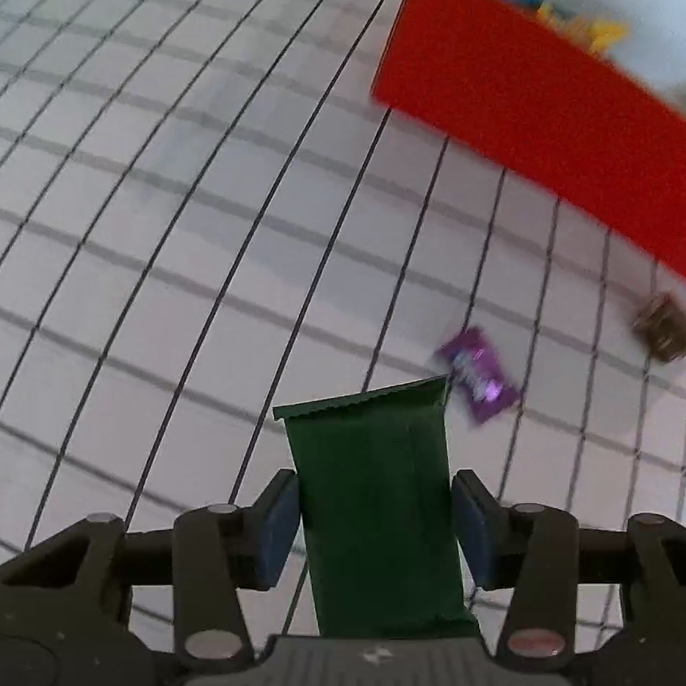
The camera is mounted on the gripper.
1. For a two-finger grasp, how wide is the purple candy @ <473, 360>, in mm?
Somewhere near 23 millimeters.
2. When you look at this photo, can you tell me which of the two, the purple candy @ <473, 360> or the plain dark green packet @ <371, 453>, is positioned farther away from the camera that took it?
Looks like the purple candy.
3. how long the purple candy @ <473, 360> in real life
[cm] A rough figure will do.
It's about 4 centimeters long.
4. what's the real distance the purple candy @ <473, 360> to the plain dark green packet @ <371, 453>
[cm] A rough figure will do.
Looks like 12 centimeters.
